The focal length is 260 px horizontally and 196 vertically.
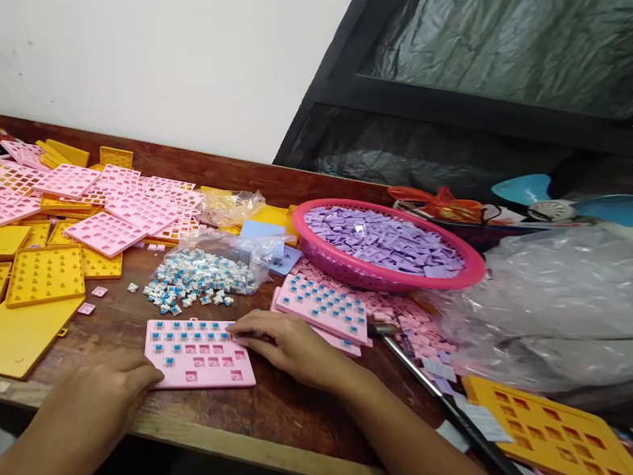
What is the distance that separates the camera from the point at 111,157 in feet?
1.889

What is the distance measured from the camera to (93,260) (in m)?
0.362

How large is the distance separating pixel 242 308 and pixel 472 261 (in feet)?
1.491

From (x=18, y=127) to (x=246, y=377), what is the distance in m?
0.985

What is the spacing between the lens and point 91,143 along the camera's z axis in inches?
21.11

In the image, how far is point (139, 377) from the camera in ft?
0.672

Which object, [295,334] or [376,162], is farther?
[376,162]

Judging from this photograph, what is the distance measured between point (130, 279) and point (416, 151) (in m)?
0.953

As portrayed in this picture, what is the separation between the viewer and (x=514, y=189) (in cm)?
98.4

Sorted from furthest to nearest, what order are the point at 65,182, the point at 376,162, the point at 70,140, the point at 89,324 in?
the point at 376,162
the point at 70,140
the point at 65,182
the point at 89,324

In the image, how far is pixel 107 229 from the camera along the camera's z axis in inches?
15.97

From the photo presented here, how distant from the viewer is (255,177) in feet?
2.450

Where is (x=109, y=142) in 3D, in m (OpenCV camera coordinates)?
(-0.552, -0.365, 0.550)

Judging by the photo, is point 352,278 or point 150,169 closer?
point 352,278

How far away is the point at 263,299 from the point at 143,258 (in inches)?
9.92

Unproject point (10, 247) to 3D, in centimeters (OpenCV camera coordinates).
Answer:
(-48.6, 3.4, 26.8)

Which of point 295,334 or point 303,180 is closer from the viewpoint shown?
point 295,334

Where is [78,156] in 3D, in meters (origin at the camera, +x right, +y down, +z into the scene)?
(-0.676, -0.326, 0.545)

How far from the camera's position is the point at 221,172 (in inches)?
27.83

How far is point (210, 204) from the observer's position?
608 mm

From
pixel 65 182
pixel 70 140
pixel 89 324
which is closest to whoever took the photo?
pixel 89 324

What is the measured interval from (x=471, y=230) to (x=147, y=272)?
0.742 meters

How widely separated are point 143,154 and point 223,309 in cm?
60.8
